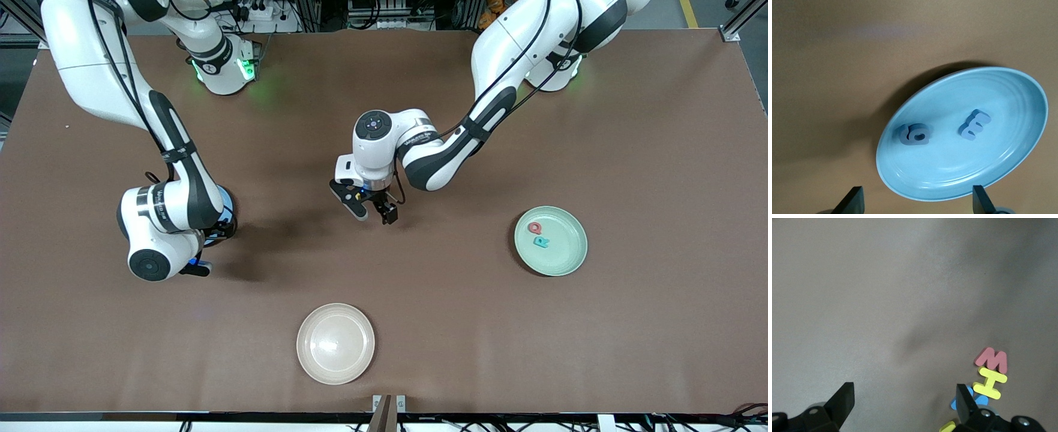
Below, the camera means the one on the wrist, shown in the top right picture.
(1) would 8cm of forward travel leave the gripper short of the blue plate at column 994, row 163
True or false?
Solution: true
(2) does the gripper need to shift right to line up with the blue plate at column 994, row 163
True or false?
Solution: true
